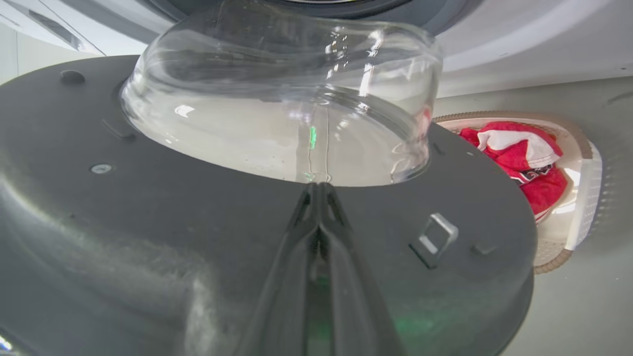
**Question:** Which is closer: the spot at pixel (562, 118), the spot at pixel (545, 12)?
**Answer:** spot at pixel (545, 12)

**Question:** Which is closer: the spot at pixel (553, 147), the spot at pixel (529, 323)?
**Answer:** spot at pixel (553, 147)

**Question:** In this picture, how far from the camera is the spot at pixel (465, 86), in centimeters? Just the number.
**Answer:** 39.9

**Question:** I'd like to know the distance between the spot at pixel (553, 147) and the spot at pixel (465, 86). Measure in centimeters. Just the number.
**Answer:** 17.4

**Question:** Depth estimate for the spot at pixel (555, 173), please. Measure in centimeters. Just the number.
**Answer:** 39.9

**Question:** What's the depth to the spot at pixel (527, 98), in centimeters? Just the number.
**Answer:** 42.5

